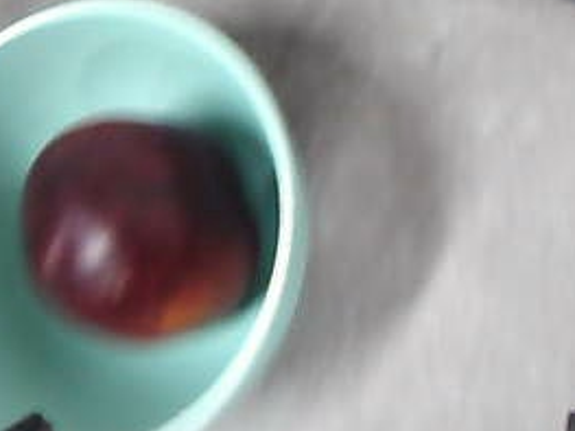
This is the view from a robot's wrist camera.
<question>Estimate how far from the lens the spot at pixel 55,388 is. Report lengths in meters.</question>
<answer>Approximately 0.276 meters.</answer>
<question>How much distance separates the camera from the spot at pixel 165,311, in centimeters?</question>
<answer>Approximately 24.9 centimeters.</answer>
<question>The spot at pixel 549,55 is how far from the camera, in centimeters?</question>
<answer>Approximately 27.0 centimeters.</answer>
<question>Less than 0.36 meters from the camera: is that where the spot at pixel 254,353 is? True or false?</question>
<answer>True.</answer>
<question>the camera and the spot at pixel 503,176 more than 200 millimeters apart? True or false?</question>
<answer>True.</answer>
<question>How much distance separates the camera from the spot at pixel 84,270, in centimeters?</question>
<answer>Approximately 24.2 centimeters.</answer>
